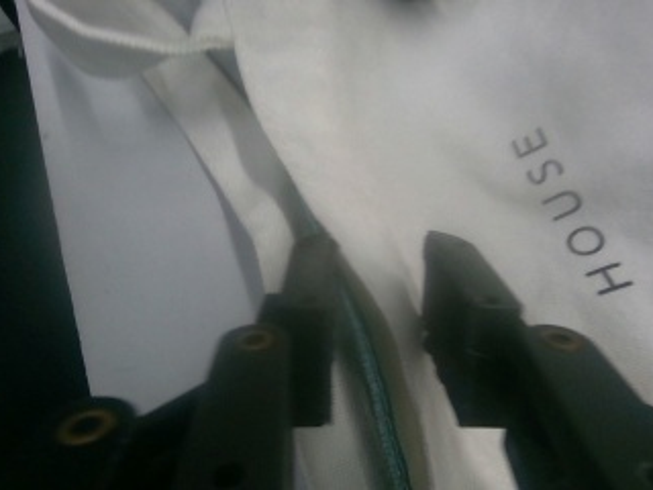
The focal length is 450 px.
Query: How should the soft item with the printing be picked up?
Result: Pinch a fold gently, then lift slowly.
Query: Compare the depth of point (368, 323) and the printed word HOUSE seen at (570, 211); which is closer to the camera? Return JSON.
Result: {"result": "point (368, 323)"}
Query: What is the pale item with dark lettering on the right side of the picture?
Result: It is a piece of white fabric, possibly a cloth bag, with printed letters on it.
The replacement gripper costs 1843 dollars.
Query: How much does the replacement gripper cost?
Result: 1843 dollars
Query: So how far away from us is point (586, 162) in this picture? In metres, please. Return JSON.
Result: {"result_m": 0.143}
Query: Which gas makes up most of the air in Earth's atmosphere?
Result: Nitrogen
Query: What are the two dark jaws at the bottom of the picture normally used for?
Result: They are used to grip and hold objects.
